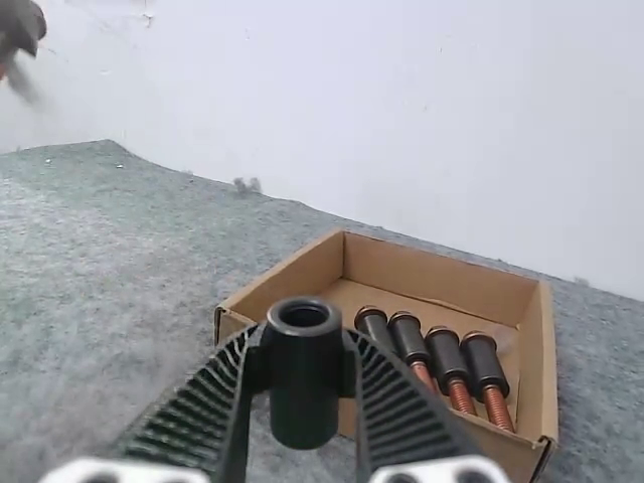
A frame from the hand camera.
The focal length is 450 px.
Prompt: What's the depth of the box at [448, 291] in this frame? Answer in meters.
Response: roughly 0.334 m

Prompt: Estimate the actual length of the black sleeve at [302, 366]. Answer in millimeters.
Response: roughly 39 mm

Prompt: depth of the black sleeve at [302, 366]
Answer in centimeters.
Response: roughly 10.9 cm

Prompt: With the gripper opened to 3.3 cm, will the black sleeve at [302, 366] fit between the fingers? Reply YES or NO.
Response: YES

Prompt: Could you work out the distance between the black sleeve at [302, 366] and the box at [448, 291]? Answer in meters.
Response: roughly 0.244 m

